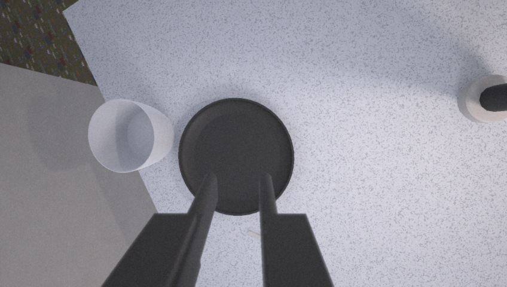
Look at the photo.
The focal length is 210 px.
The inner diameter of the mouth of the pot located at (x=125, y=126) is 6 inches.
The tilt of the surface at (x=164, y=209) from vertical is 90 degrees.
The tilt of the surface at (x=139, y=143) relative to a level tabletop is 0 degrees.
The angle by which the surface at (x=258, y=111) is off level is 34 degrees.
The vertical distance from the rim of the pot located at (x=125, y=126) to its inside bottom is 4 inches.
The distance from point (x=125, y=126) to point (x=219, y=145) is 9 inches.
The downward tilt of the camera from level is 82 degrees.
